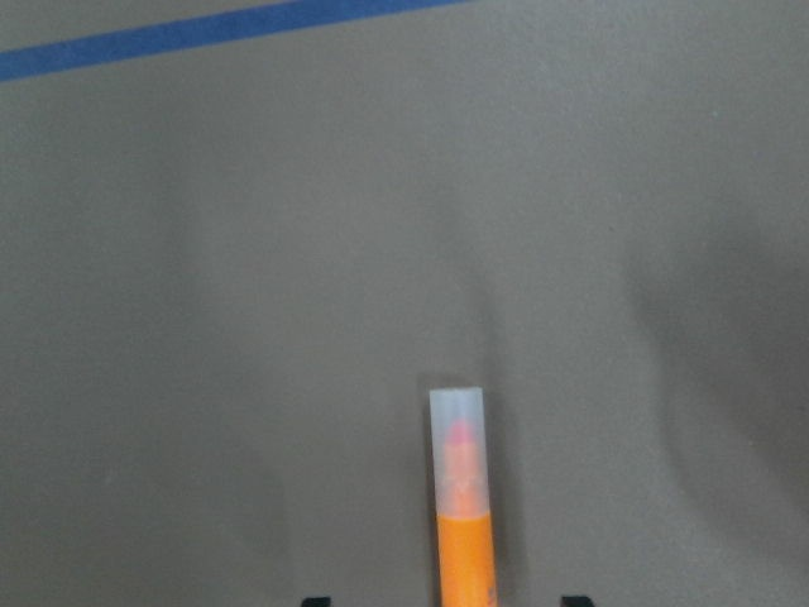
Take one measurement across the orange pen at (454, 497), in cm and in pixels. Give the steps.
True size ≈ 1.5 cm
Opposite edges: (436, 499), (488, 496)
Size in the image = sqrt((488 - 436)^2 + (499 - 496)^2) = 52 px
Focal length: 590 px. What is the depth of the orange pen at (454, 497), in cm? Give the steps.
Depth = focal length * true size / size in the image = 590 * 1.5 / 52 = 17.0 cm
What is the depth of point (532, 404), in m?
0.178
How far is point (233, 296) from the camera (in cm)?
18.4
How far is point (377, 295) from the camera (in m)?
0.182
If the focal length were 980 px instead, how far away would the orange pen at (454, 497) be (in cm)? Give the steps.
Depth = focal length * true size / size in the image = 980 * 1.5 / 52 = 28.3 cm
